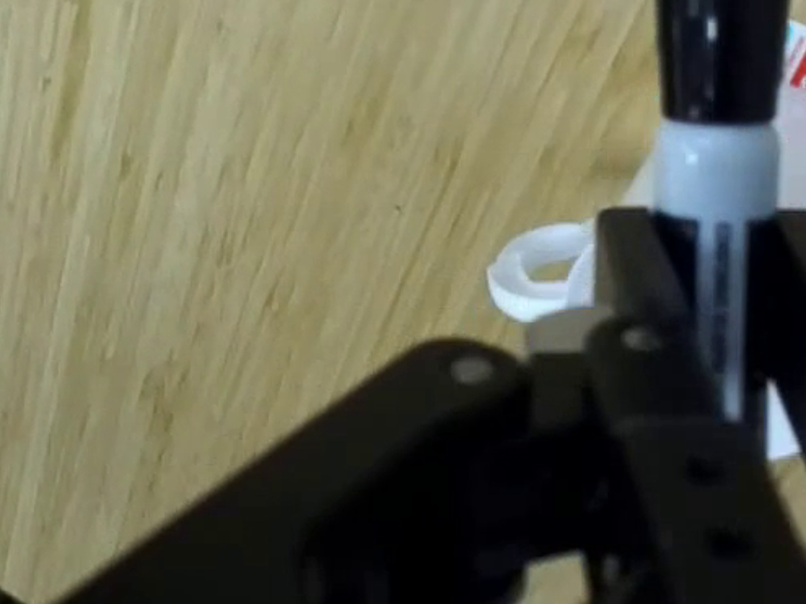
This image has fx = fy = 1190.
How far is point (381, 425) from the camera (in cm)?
11.0
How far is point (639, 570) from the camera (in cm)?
9.1
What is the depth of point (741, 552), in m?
0.088
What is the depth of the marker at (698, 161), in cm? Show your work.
Physical size: about 1.6 cm
Endpoints: (654, 159), (778, 167)
Size in the image = sqrt((778 - 654)^2 + (167 - 159)^2) = 124 px
Depth = focal length * physical size / size in the image = 1190 * 1.6 / 124 = 15.4 cm
